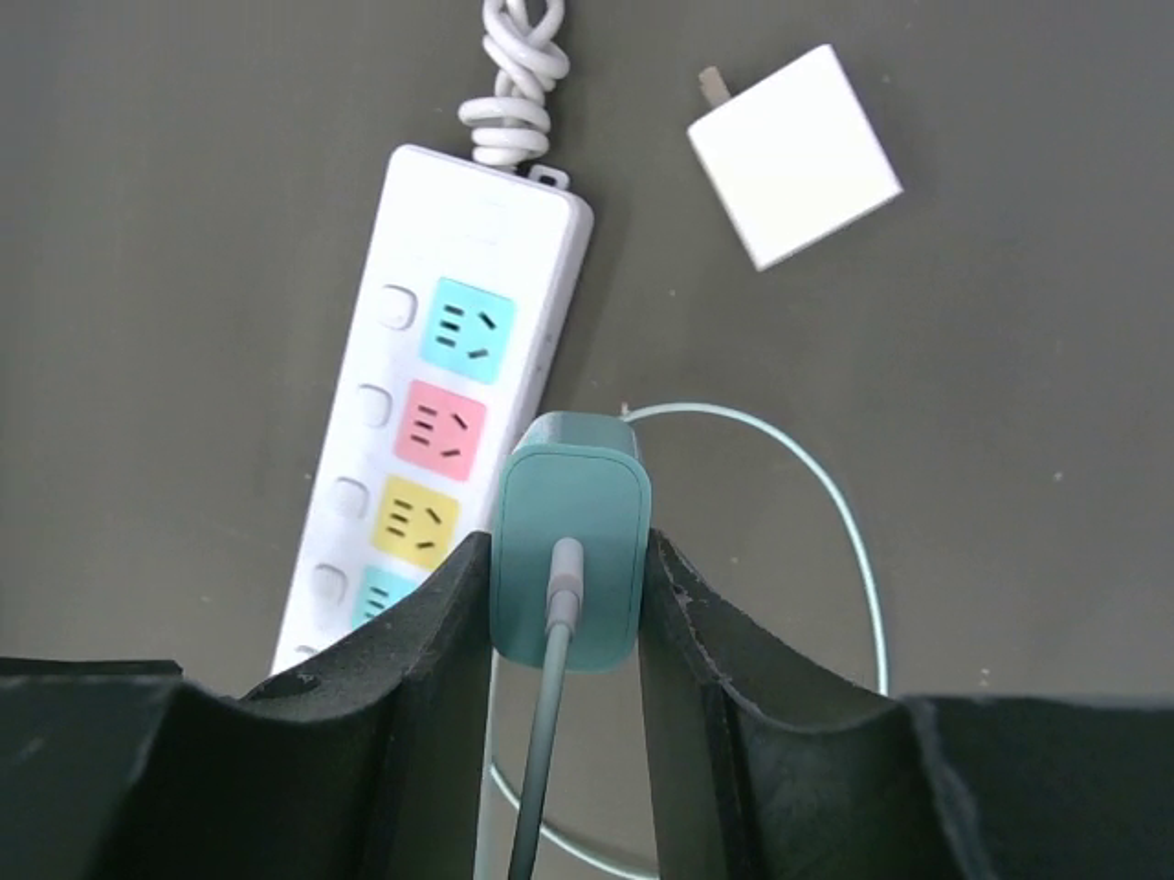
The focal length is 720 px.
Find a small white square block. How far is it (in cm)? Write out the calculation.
Location: (793, 156)
Edge pixels: (719, 196), (867, 118)
Span in the image = sqrt((867 - 719)^2 + (196 - 118)^2) = 167 px
Actual span ≈ 5.3 cm
Depth = focal length * actual span / span in the image = 720 * 5.3 / 167 = 22.9 cm
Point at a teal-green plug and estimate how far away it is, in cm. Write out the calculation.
Location: (576, 484)
Edge pixels: (494, 532), (644, 550)
Span in the image = sqrt((644 - 494)^2 + (550 - 532)^2) = 151 px
Actual span ≈ 2.7 cm
Depth = focal length * actual span / span in the image = 720 * 2.7 / 151 = 12.9 cm
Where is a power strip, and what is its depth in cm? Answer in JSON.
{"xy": [474, 257], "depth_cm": 27.3}
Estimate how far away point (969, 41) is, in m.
0.25
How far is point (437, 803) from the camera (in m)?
0.04
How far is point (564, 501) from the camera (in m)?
0.13
